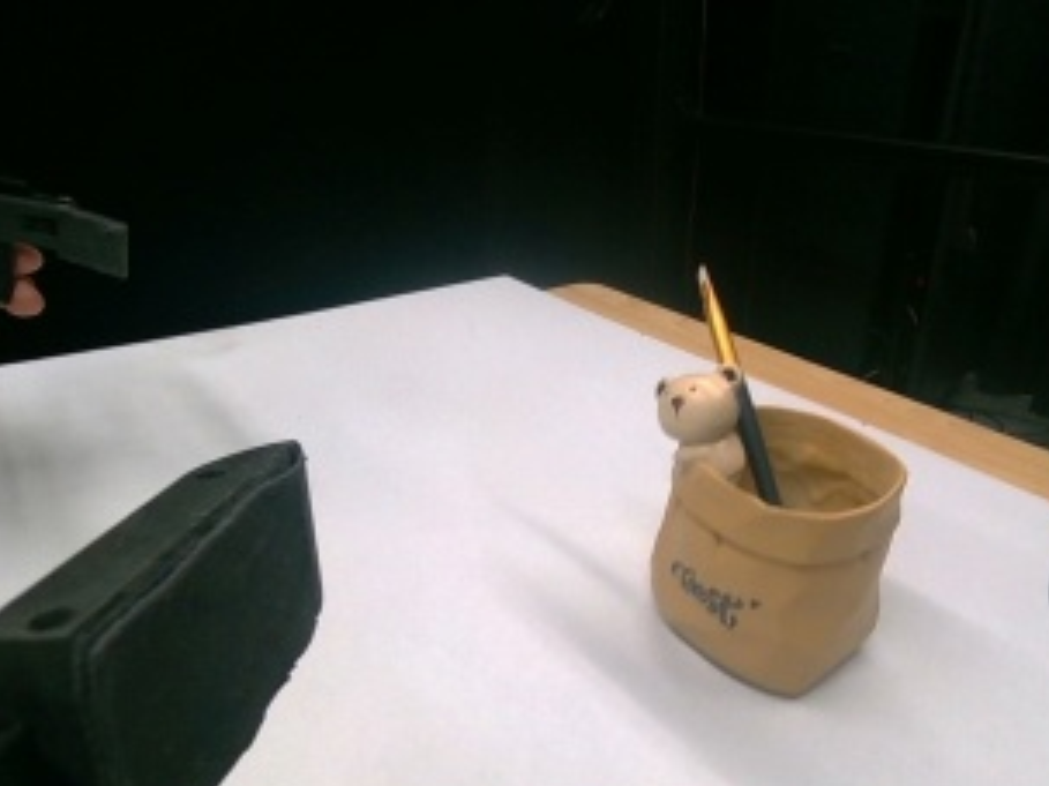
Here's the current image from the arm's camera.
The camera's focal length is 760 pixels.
A gripper closing on the pot needs an opening of about 73mm.
As for the pencil and the pot, the farther away is the pencil.
Straight-line distance, the pot seen at (x=773, y=562) to the pencil seen at (x=756, y=444): 52mm.
